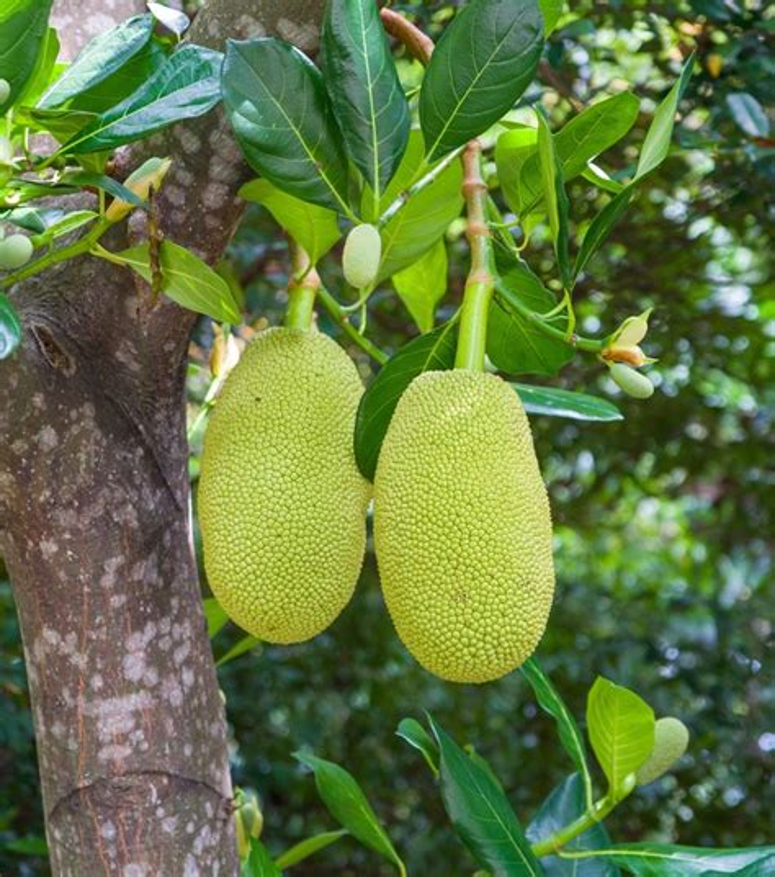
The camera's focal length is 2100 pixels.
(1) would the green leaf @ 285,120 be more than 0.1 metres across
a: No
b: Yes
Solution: a: No
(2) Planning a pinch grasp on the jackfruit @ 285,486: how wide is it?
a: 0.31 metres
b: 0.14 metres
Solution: b: 0.14 metres
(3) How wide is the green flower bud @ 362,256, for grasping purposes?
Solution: 0.03 metres
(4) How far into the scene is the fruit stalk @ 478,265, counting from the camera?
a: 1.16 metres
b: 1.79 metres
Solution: b: 1.79 metres
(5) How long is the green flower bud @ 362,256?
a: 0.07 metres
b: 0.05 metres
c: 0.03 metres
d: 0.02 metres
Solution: b: 0.05 metres
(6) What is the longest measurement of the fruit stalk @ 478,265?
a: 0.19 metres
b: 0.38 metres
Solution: a: 0.19 metres
